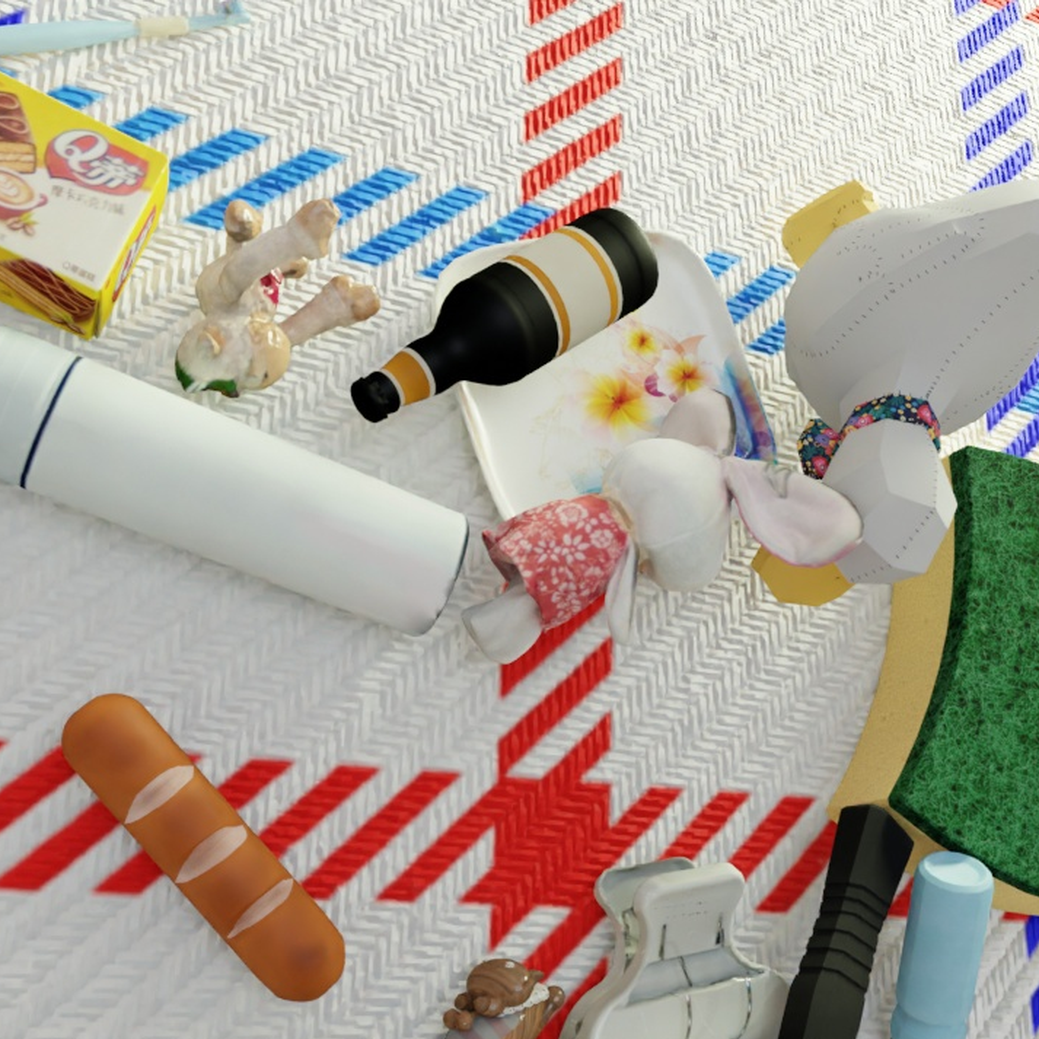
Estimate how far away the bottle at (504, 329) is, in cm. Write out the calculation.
Edges: (353, 404), (648, 239)
Actual span ≈ 17.6 cm
Span in the image = √((648 - 353)² + (404 - 239)²) = 338 px
Focal length ≈ 1340 px
Distance = focal length · actual span / span in the image = 1340 · 17.6 / 338 = 69.8 cm
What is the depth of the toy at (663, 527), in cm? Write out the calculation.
Edges: (472, 641), (843, 496)
Actual span ≈ 20.1 cm
Span in the image = √((843 - 472)² + (641 - 496)²) = 398 px
Distance = focal length · actual span / span in the image = 1340 · 20.1 / 398 = 67.7 cm
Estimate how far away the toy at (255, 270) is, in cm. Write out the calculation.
Edges: (196, 298), (380, 298)
Actual span ≈ 9.0 cm
Span in the image = 380 - 196 = 184 px
Distance = focal length · actual span / span in the image = 1340 · 9.0 / 184 = 65.5 cm
